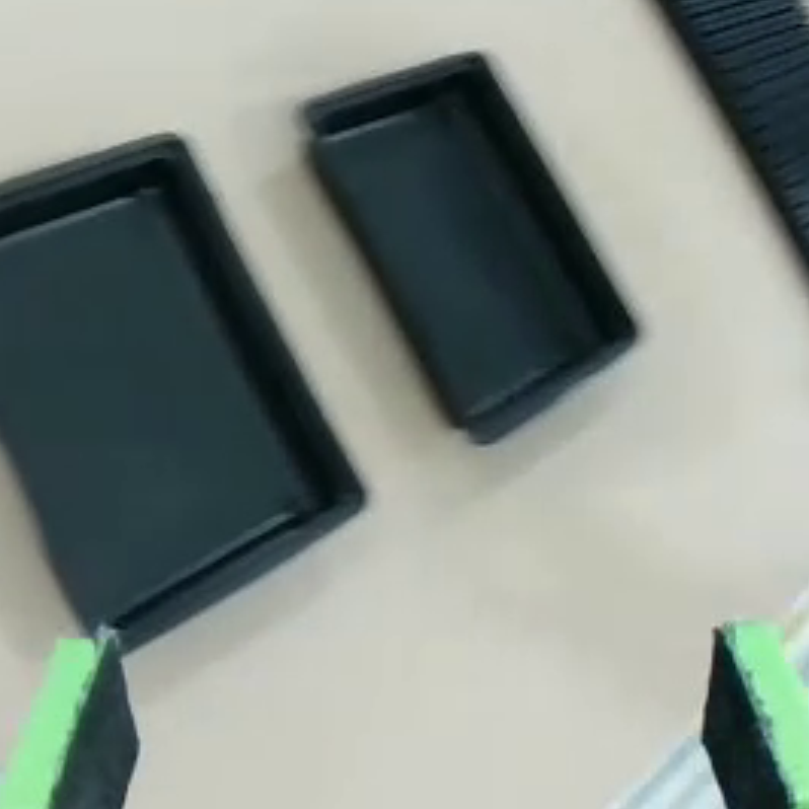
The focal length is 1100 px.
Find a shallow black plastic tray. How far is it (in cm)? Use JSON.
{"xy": [503, 299], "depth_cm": 59.1}
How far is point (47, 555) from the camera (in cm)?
41.1
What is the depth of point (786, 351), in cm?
71.6
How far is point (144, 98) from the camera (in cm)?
51.1
